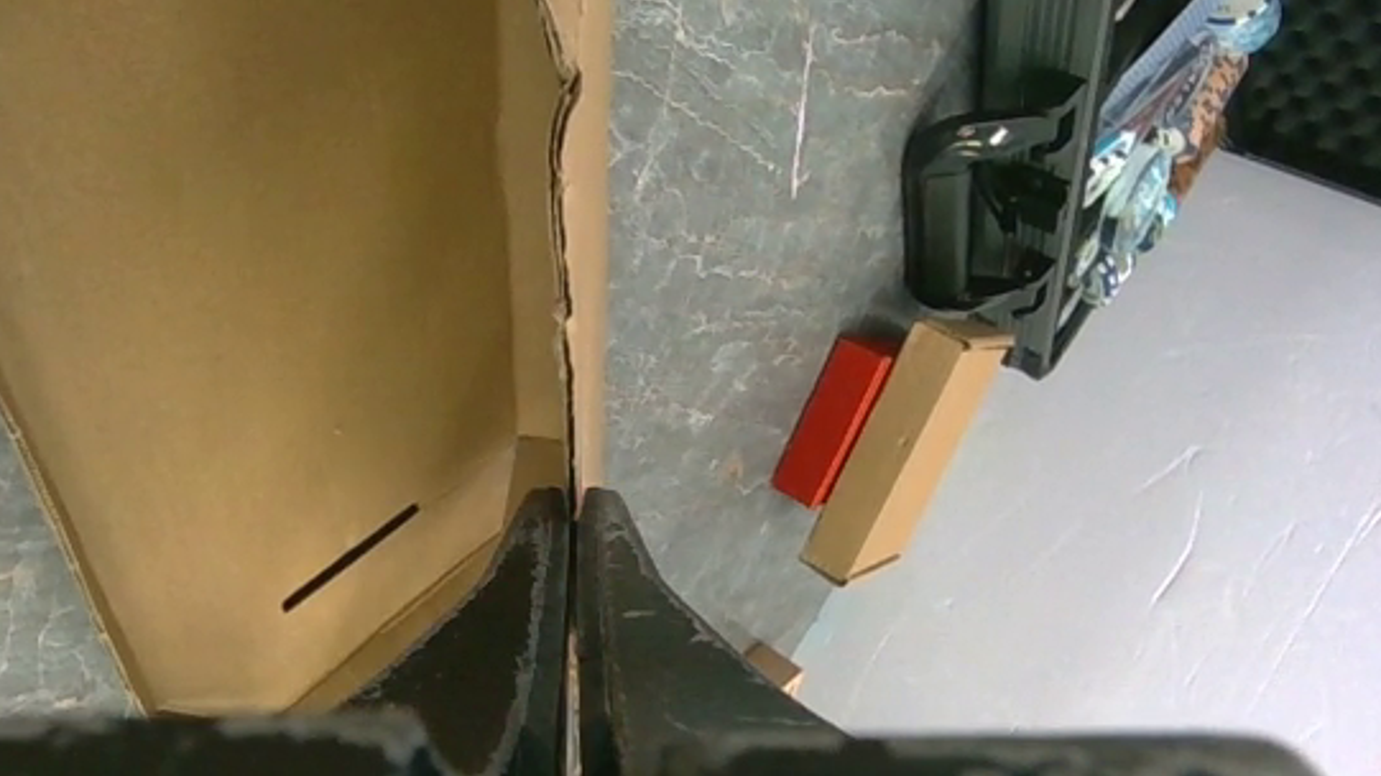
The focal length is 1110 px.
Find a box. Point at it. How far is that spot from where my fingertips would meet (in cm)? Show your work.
Where the fingertips would meet: at (572, 519), depth ≈ 14.9 cm
Box: at (948, 363), depth ≈ 49.6 cm
Ahead = object depth - fingertip depth = 49.6 - 14.9 = 34.7 cm
Right of the fingertips ≈ 16.4 cm
Down from the fingertips ≈ -2.6 cm
Distance = √(ahead² + right² + down²) = √(34.7² + 16.4² + (-2.6)²) = 38.5 cm
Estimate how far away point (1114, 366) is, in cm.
70.1
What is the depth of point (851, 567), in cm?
52.6
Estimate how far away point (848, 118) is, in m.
0.424
